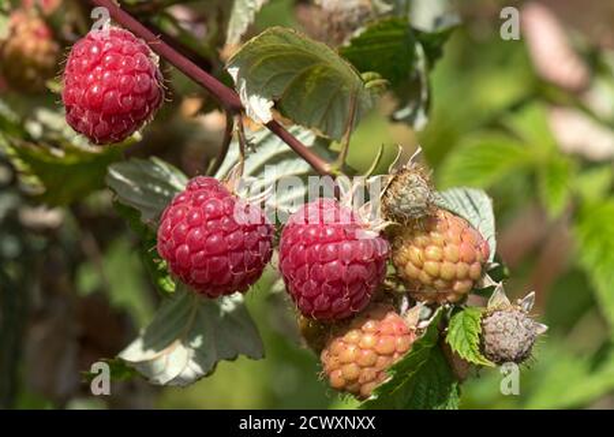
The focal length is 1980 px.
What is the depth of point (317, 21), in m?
0.413
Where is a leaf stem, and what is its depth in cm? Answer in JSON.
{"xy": [224, 145], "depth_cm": 36.1}
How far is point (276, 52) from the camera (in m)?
0.350
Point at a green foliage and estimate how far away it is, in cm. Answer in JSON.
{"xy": [299, 82], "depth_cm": 36.1}
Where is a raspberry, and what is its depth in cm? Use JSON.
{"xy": [214, 239], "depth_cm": 34.0}
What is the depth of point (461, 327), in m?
0.346
